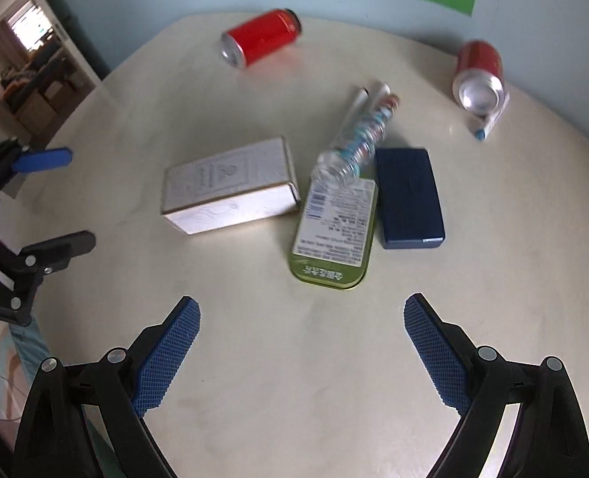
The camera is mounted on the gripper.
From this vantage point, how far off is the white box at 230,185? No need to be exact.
Roughly 8 in.
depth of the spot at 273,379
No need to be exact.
Roughly 7 in.
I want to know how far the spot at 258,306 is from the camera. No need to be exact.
Roughly 8 in.
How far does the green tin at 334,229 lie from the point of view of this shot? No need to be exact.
Roughly 8 in.
